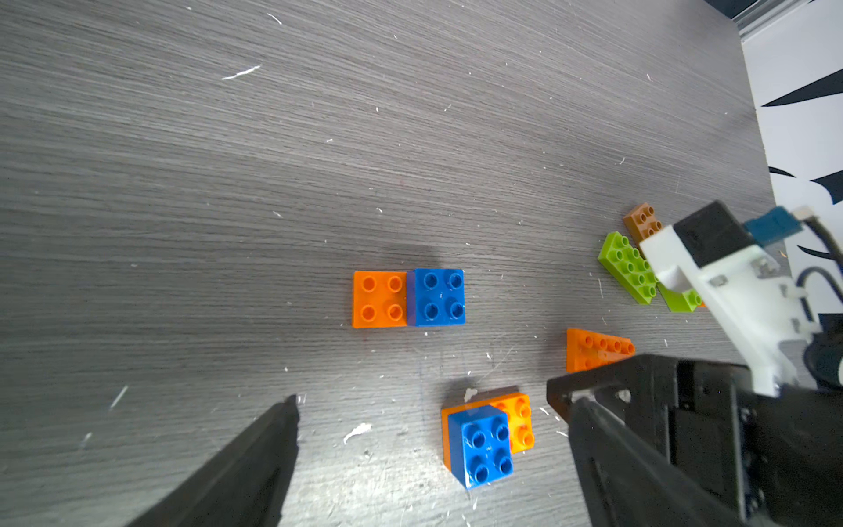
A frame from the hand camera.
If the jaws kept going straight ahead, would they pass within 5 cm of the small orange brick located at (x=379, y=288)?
yep
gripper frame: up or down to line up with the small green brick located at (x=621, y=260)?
Move the gripper down.
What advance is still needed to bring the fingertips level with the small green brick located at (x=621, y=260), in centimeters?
Around 17.8 cm to go.
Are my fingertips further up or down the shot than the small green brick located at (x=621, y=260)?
The fingertips are further down in the shot.
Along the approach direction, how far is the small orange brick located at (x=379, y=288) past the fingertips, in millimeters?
92 mm more.
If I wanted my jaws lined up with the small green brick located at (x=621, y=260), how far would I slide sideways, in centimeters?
Just about 18.1 cm to the right.
